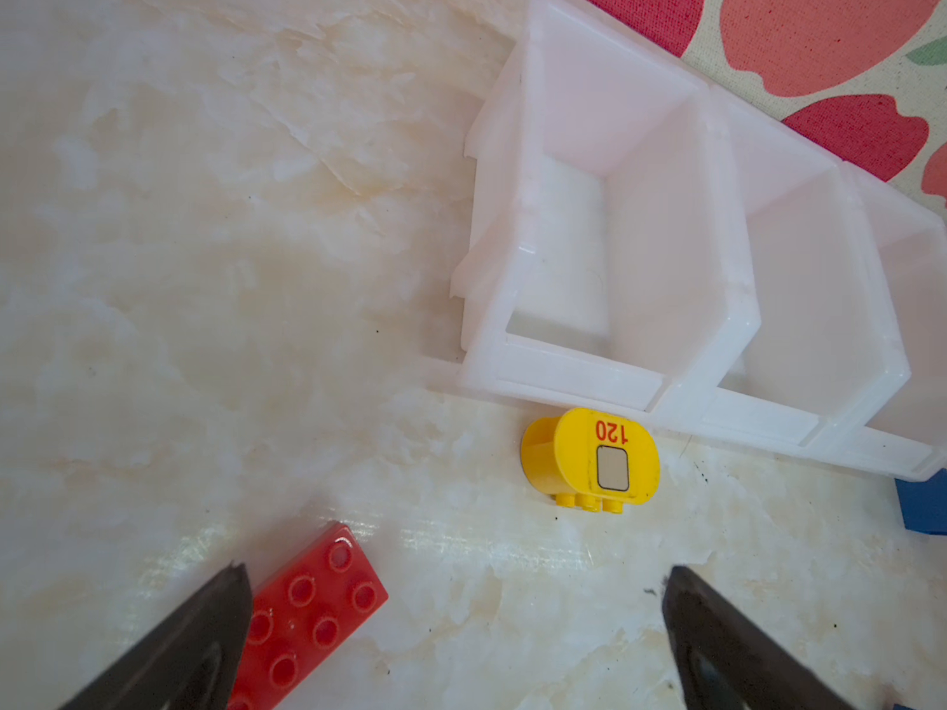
Input: Does a tool sliding straight from the rounded yellow lego at (589,455) to the blue lego at (941,511) move toward the image's right edge?
Output: yes
Input: Reading the scene left to right like a line of text, which comes first, the blue lego at (941,511) or the rounded yellow lego at (589,455)?
Output: the rounded yellow lego
Input: If the blue lego at (941,511) were perfectly sharp in this shot, would any blur on the rounded yellow lego at (589,455) come from it being behind the focus or in front of the focus?
Output: in front of the focus
